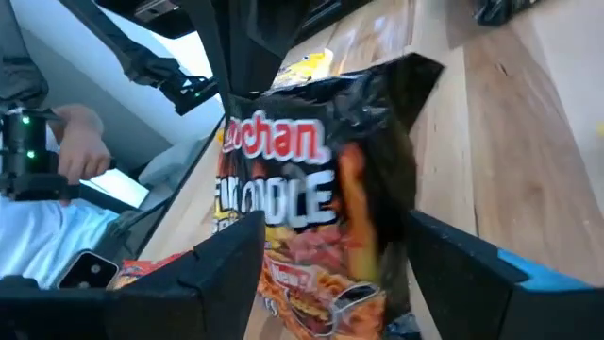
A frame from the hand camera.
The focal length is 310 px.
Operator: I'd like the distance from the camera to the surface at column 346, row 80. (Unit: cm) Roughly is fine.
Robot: That's 11 cm.
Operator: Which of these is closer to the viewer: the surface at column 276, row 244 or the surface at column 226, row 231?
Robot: The surface at column 226, row 231 is nearer.
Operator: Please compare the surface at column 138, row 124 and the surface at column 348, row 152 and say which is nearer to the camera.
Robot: Going with the surface at column 348, row 152.
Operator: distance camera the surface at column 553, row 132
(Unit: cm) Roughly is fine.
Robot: About 15 cm.
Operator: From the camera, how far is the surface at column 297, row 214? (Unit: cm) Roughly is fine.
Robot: 11 cm, roughly.
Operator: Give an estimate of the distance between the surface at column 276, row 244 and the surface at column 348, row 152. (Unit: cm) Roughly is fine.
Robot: Best guess: 4 cm.
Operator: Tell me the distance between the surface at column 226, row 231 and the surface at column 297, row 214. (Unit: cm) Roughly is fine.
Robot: I get 3 cm.
